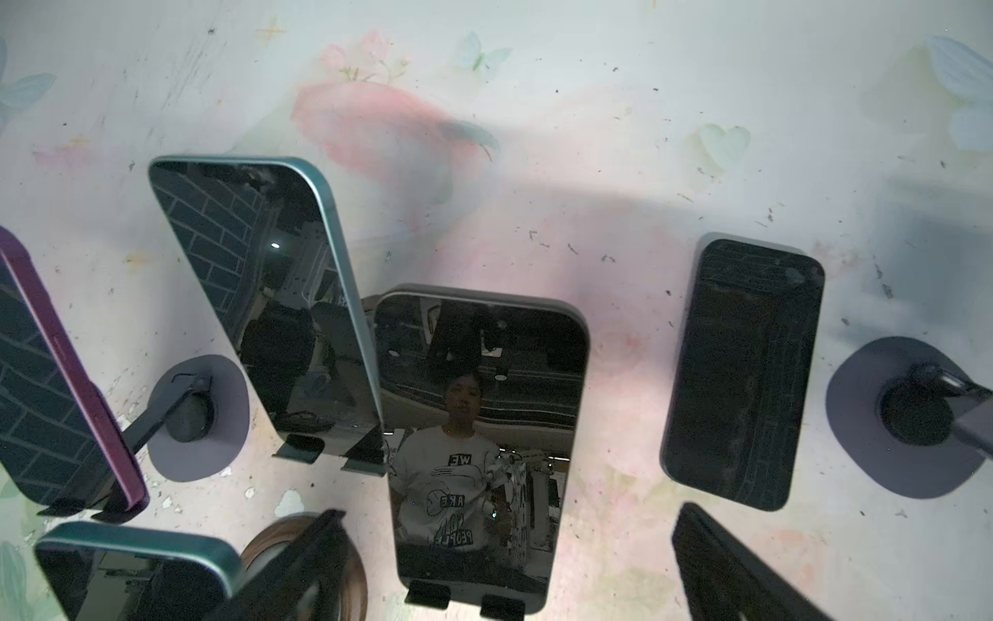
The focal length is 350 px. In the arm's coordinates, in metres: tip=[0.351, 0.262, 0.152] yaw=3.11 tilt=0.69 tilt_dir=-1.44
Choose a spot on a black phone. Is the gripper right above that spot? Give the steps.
Black phone: at (740, 371)
Going straight down, the gripper lands at: (514, 489)
Offset right in the image ≈ 0.133 m
Offset up in the image ≈ 0.049 m
Image right, in the arm's axes = (cos(yaw), sin(yaw)) = (cos(3.11), sin(3.11)) = (-1.000, 0.032)
Image up, in the arm's axes = (-sin(yaw), cos(yaw)) = (-0.032, -1.000)
Move = offset right × image right + offset up × image up = 0.133 × (-1.000, 0.032) + 0.049 × (-0.032, -1.000) = (-0.135, -0.045) m
Goal = tip + move = (0.351, 0.262) + (-0.135, -0.045) = (0.216, 0.217) m
Distance to move = √((-0.135)² + (-0.045)²) = 0.142 m
Lined up (within 0.02 m)? 0.142 ≥ 0.02, so no
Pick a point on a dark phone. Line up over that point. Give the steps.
Dark phone: at (484, 425)
Going straight down, the gripper lands at: (514, 489)
Offset right in the image ≈ -0.010 m
Offset up in the image ≈ 0.023 m
Image right, in the arm's axes = (cos(yaw), sin(yaw)) = (cos(3.11), sin(3.11)) = (-1.000, 0.032)
Image up, in the arm's axes = (-sin(yaw), cos(yaw)) = (-0.032, -1.000)
Move = offset right × image right + offset up × image up = -0.010 × (-1.000, 0.032) + 0.023 × (-0.032, -1.000) = (0.009, -0.023) m
Goal = tip + move = (0.351, 0.262) + (0.009, -0.023) = (0.360, 0.239) m
Distance to move = √(0.009² + (-0.023)²) = 0.025 m
Lined up already (within 0.02 m)? 0.025 ≥ 0.02, so no
